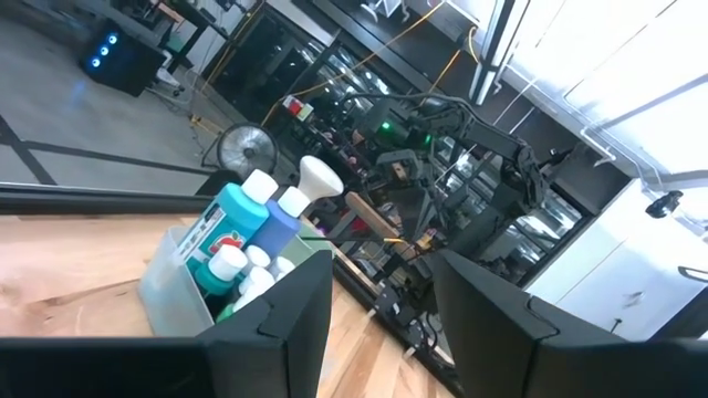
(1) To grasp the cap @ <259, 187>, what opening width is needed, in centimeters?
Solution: About 2.8cm, judging by the image.
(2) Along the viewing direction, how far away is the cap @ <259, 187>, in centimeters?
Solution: About 33.4cm.
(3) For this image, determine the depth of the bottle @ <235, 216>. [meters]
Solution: Its depth is about 0.323m.
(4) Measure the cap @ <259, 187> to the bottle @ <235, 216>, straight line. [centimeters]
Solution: I'd say 3.4cm.
